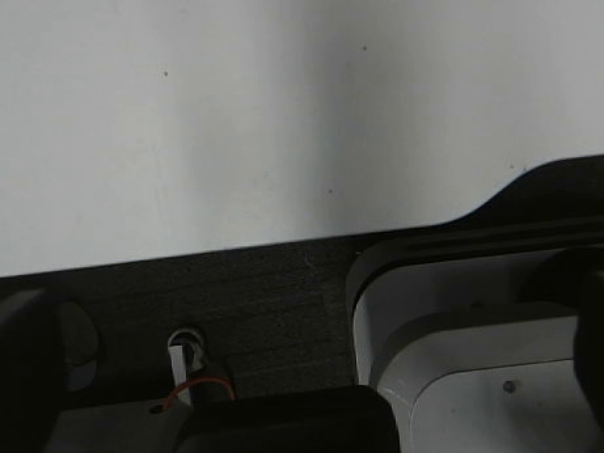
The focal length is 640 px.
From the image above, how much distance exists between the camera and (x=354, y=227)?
312mm

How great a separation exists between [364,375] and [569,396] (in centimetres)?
27.2

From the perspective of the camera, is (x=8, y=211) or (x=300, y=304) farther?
(x=300, y=304)

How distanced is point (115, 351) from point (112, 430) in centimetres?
14.3

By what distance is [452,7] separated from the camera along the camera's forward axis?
292 millimetres

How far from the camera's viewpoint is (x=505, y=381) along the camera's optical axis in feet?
1.676

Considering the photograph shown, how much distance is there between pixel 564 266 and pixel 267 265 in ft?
1.672

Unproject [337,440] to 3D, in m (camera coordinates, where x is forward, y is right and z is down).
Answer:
(0.279, 0.015, 0.089)

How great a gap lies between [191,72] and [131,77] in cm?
2.8

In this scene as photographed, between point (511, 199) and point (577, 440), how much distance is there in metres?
0.528

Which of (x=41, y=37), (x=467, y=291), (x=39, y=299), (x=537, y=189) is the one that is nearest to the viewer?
(x=39, y=299)

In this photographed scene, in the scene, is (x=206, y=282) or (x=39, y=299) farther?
(x=206, y=282)

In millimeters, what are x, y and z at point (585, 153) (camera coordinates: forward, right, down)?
(305, 135, -35)

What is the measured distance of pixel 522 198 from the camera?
38.99 inches

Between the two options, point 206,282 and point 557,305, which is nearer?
point 557,305

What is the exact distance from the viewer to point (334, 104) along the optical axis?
0.301m

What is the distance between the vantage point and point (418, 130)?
303 millimetres

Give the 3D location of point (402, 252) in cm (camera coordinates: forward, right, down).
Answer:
(76.8, 12.0, 3.0)

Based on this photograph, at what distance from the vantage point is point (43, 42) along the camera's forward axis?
29.5 centimetres

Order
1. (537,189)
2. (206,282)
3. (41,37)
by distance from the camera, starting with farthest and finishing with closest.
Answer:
(206,282), (537,189), (41,37)

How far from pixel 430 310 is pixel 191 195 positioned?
0.482 m

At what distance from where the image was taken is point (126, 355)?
3.662 feet

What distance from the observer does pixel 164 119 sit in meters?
0.302
